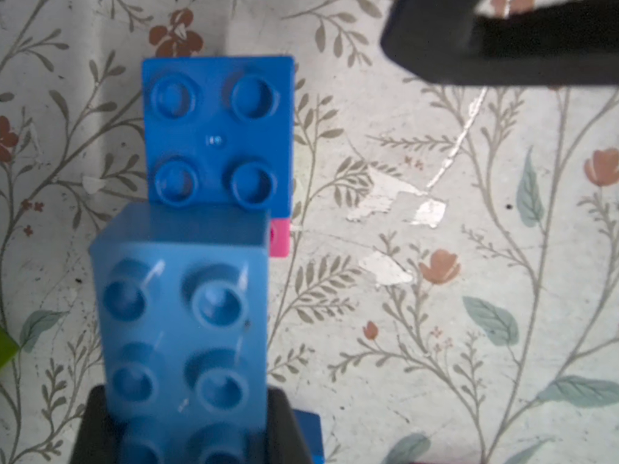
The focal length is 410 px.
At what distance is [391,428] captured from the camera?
177 mm

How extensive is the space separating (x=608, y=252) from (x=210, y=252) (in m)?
0.145

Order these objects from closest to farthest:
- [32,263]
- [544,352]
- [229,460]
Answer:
1. [229,460]
2. [32,263]
3. [544,352]

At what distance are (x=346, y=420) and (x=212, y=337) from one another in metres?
0.120

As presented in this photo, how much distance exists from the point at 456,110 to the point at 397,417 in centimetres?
10.9

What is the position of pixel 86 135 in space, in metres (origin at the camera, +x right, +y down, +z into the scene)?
(-0.081, -0.032, 0.134)

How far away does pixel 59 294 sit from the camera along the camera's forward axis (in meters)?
0.152

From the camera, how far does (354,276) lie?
157 millimetres

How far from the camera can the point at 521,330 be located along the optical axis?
0.546 feet

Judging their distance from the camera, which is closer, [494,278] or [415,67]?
[415,67]

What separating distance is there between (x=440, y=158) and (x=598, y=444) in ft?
0.382

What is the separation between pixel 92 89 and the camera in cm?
12.9

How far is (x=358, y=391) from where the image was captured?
171 millimetres

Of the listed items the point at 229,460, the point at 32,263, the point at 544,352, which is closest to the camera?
the point at 229,460

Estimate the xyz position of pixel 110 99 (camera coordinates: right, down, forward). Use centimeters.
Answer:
(-7.0, -4.3, 13.1)

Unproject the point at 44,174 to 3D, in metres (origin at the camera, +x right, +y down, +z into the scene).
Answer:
(-0.099, -0.020, 0.137)

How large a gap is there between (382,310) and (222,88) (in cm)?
10.7

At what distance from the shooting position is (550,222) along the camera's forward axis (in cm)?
15.4

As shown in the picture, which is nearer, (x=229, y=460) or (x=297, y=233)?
(x=229, y=460)

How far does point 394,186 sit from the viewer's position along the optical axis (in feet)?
0.483

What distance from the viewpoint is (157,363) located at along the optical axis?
2.72 inches

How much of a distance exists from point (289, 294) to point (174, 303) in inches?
3.60

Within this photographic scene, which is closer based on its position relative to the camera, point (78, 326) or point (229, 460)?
point (229, 460)
